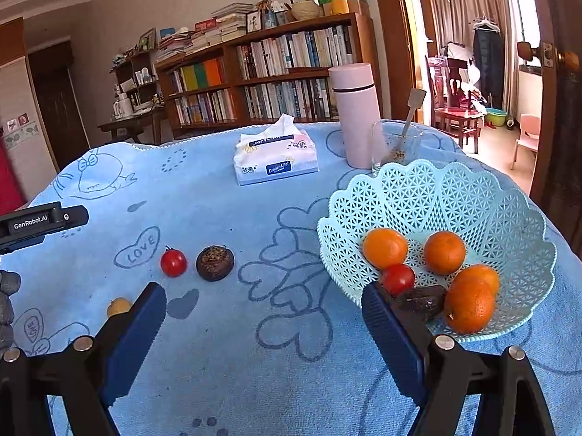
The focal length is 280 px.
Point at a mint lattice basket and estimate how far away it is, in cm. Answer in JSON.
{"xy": [417, 199], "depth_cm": 27.3}
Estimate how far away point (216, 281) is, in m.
0.269
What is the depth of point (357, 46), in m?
1.001
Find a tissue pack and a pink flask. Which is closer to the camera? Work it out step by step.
Tissue pack: at (283, 151), depth ≈ 41.3 cm
Pink flask: at (356, 100), depth ≈ 35.6 cm
Depths: 35.6 < 41.3
Answer: pink flask
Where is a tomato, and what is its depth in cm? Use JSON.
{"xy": [174, 263], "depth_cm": 27.8}
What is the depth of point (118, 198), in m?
0.482
